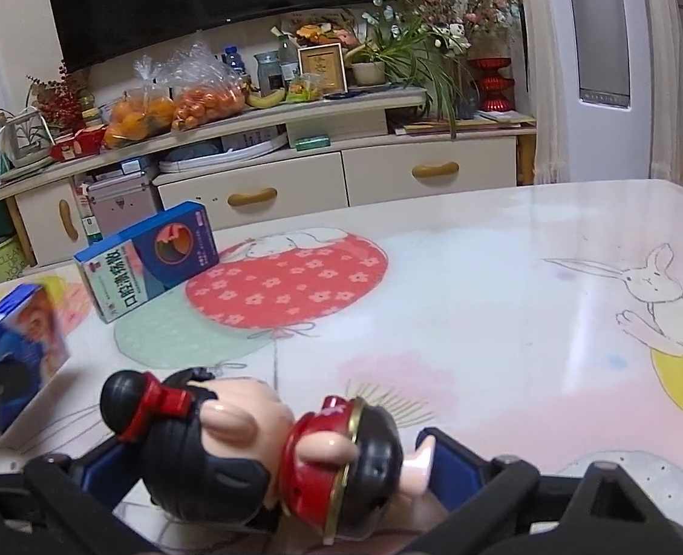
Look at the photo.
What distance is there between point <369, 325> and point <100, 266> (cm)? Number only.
18.8
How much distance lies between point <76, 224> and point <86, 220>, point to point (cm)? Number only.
4.4
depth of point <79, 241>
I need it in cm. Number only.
129.3
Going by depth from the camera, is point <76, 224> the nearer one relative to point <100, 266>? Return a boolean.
false
